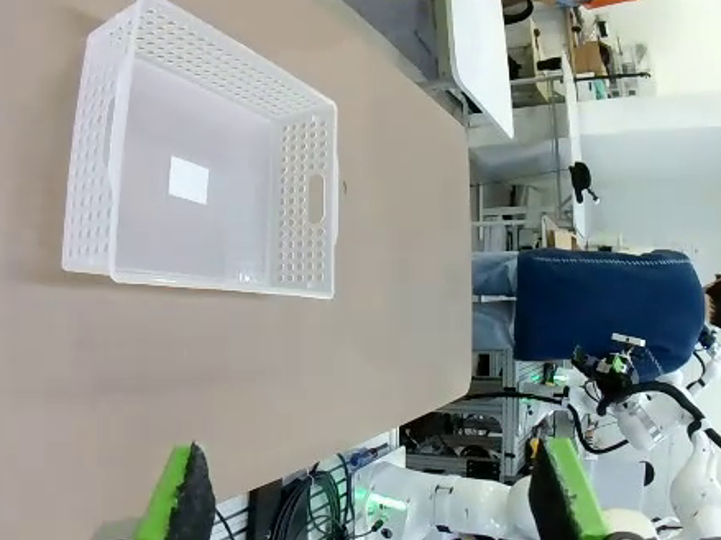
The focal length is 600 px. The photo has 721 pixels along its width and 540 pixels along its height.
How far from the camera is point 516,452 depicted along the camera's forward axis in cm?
265.6

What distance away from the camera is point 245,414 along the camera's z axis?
0.589 metres

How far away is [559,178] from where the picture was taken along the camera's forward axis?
13.646ft

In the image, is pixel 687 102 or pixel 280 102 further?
pixel 687 102

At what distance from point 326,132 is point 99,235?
31.5 centimetres

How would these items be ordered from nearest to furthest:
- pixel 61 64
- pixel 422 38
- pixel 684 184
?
1. pixel 61 64
2. pixel 422 38
3. pixel 684 184

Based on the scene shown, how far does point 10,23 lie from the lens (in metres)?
0.355

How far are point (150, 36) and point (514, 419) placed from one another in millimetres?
2661

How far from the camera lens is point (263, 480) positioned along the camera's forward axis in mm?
611

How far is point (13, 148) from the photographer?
0.366 metres

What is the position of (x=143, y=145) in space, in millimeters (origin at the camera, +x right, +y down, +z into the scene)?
(-185, -108, 480)

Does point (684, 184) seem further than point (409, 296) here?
Yes

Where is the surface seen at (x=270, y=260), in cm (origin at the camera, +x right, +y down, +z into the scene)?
(-9.7, -1.1, 63.3)

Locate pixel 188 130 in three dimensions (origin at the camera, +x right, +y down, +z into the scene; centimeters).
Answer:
(-15.9, -13.0, 52.6)

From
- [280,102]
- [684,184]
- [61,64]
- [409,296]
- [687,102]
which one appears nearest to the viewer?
[61,64]

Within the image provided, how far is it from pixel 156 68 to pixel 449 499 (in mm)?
901

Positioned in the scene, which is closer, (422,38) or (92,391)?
(92,391)

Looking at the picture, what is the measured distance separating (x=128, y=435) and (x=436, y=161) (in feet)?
2.607

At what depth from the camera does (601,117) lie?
4210 millimetres

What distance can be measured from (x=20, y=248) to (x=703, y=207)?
5103 mm

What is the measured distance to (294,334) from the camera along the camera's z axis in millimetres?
675

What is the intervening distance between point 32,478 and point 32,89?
28.3cm

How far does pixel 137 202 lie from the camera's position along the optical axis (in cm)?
47.3
